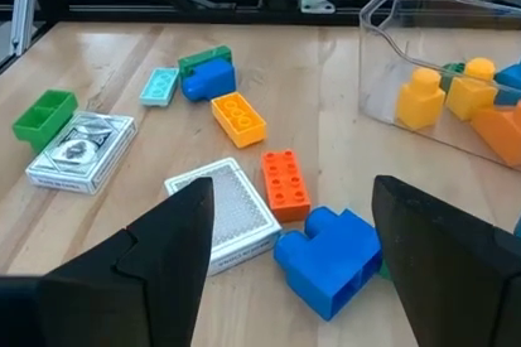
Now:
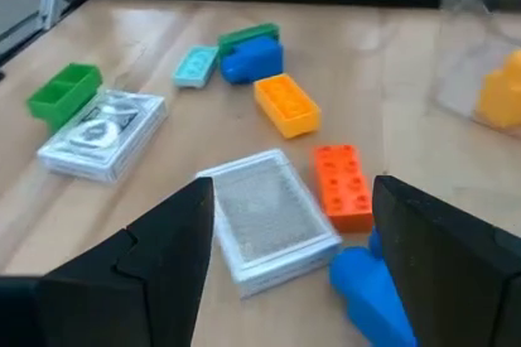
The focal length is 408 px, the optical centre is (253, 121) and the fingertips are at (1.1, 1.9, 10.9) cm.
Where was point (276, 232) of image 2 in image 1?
[232, 224]
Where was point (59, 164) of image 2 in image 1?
[46, 180]
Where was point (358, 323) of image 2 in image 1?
[296, 290]
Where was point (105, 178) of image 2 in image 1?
[86, 190]
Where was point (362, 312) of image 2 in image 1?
[297, 280]
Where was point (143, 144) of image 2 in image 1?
[117, 158]
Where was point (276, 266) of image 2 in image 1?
[232, 250]
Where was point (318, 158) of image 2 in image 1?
[264, 163]
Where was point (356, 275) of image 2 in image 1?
[293, 253]
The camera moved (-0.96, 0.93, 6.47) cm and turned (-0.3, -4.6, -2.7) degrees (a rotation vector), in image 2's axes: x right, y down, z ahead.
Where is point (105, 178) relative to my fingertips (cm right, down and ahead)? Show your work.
Same point in image 1: (86, 190)
Lens distortion: small
Without the rotation = (86, 190) rotated by (0.3, 4.6, 2.7) degrees = (120, 179)
Parallax in x = 120 - 105 = 15 px
Pixels from centre = 120 - 253 = -133 px
Depth = (focal length × move right - pixels from centre × move ahead) / parallax = (408 × (-0.96) - (-133) × 6.47) / 15 = (-391.68 - (-860.51)) / 15 = 468.83 / 15 = 31.3 cm
Right of the camera = (x - centre x) × depth / focal length = (105 - 253) × 31.3 / 408 = -11.4 cm
Down from the camera = (y - centre y) × depth / focal length = (178 - 121) × 31.3 / 408 = 4.4 cm
Offset = (right, down, depth) - fingertips = (-11.4, 4.4, 31.3) - (1.1, 1.9, 10.9) = (-12.5, 2.5, 20.4) cm
Between the fingers? no
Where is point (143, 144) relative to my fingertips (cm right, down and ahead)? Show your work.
Same point in image 1: (117, 158)
Lens distortion: small
Without the rotation = (117, 158) rotated by (0.3, 4.6, 2.7) degrees = (151, 149)
Parallax in x = 151 - 143 = 8 px, too small to triangulate
Depth ≈ 34.0 cm
Right of the camera = (x - centre x) × depth / focal length = (143 - 253) × 34.0 / 408 = -9.2 cm
Down from the camera = (y - centre y) × depth / focal length = (144 - 121) × 34.0 / 408 = 1.9 cm
Offset = (right, down, depth) - fingertips = (-9.2, 1.9, 34.0) - (1.1, 1.9, 10.9) = (-10.3, 0.0, 23.1) cm
Between the fingers? no
